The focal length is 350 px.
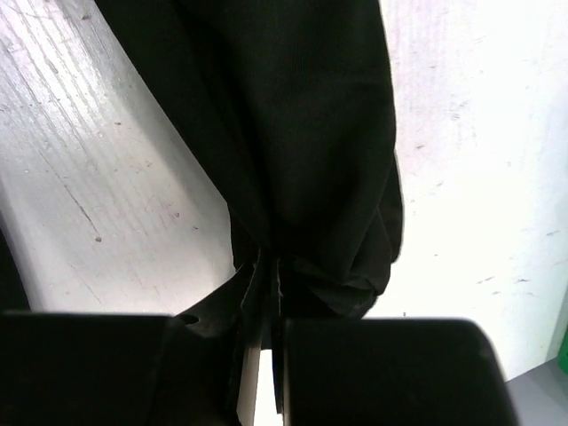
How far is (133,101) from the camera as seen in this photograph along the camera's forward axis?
12.7 cm

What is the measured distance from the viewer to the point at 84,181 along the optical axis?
13.6 cm

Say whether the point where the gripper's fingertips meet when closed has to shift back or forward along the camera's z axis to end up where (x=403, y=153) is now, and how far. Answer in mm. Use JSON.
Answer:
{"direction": "forward", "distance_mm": 27}

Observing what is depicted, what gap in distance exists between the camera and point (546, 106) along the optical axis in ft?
0.624

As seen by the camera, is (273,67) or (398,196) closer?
(273,67)

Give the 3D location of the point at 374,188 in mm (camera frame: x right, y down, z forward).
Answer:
(40, -13, 155)

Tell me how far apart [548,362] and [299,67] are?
0.440 meters

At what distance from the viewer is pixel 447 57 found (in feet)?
0.514

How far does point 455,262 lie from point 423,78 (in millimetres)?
133

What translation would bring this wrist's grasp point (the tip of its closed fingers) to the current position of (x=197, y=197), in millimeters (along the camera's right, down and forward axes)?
(-32, -26, 5)

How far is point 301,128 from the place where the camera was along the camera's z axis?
5.48 inches

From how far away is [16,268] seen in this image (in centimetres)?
14.2

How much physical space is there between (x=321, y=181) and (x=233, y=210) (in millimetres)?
40

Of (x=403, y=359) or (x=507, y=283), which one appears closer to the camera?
(x=403, y=359)

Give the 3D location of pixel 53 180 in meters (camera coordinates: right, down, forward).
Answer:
(-0.089, -0.015, 0.132)

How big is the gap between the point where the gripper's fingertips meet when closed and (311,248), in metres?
0.021

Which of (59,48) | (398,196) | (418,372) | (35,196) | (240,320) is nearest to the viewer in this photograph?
(418,372)

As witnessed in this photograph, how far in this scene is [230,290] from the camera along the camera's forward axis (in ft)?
0.318

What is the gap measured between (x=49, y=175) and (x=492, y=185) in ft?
0.751

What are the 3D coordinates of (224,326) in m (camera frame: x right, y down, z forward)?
(-0.012, 0.022, 0.071)

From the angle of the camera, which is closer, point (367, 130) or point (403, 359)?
point (403, 359)

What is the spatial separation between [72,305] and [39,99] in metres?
0.095

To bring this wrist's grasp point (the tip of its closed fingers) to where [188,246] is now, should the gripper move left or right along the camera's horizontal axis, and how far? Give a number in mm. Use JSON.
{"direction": "left", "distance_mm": 39}

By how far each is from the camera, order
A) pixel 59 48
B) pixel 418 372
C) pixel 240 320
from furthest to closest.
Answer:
1. pixel 59 48
2. pixel 240 320
3. pixel 418 372

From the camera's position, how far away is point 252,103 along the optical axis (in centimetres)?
13.1

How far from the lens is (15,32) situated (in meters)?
0.107

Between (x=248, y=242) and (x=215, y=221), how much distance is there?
0.73 inches
